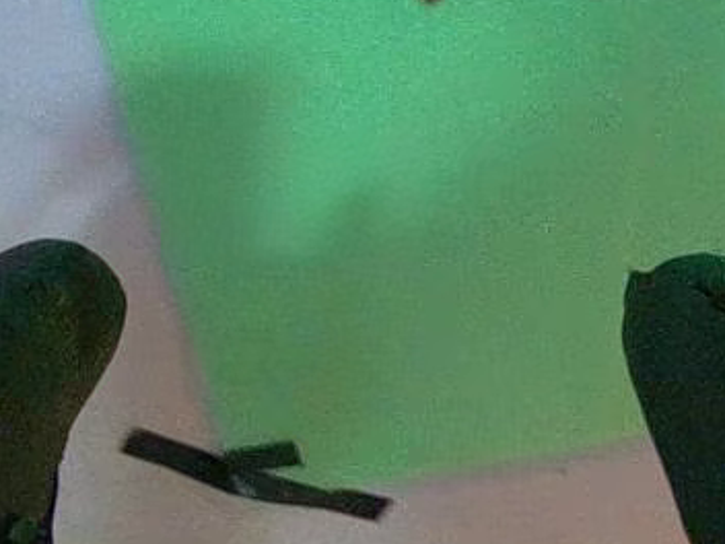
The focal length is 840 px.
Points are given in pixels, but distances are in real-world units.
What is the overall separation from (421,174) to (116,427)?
15.2 cm

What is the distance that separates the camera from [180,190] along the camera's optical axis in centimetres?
25.9

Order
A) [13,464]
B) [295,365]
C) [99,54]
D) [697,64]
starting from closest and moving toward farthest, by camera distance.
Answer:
1. [13,464]
2. [99,54]
3. [697,64]
4. [295,365]

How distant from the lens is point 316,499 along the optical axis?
360mm

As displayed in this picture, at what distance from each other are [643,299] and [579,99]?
0.175 metres

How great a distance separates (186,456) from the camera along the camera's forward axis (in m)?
0.332

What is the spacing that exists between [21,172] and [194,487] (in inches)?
6.19

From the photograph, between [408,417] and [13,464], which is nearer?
[13,464]

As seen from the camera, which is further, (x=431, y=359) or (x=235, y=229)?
(x=431, y=359)

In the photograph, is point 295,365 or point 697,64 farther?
point 295,365

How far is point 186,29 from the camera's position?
0.228 meters

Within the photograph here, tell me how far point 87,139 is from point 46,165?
1.6 centimetres

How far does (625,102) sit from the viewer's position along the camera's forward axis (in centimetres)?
26.8

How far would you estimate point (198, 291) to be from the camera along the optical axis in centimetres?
28.4

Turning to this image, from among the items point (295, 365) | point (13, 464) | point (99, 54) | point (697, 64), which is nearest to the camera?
point (13, 464)

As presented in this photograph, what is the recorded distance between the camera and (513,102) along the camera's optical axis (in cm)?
26.0

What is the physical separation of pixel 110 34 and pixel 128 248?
73 mm

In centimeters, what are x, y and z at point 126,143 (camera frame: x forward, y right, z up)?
(24.6, -7.1, 3.9)

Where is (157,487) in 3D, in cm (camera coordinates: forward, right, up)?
(34.1, -8.4, -8.7)

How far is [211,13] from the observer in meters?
0.227

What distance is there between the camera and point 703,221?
304 mm

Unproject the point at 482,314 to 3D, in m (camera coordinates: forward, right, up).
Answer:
(0.312, 0.043, -0.015)

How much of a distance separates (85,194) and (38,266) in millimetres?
175
